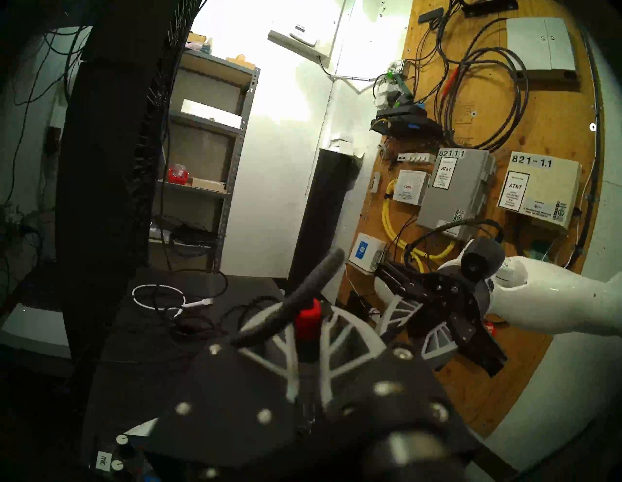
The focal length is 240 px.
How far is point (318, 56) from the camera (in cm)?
164.1
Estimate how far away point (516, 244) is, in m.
0.801
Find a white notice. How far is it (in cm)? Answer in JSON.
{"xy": [448, 163], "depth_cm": 95.0}
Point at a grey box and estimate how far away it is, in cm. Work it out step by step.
Pixel: (456, 193)
Endpoints: (429, 180), (486, 199)
Apparent size = √((486 − 429)² + (199 − 180)²) = 60 px
Real size ≈ 24.3 cm
Distance from the camera = focal length × real size / apparent size = 240 × 24.3 / 60 = 97.2 cm
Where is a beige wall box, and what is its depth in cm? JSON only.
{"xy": [540, 185], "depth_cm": 64.6}
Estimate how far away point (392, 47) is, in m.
1.498
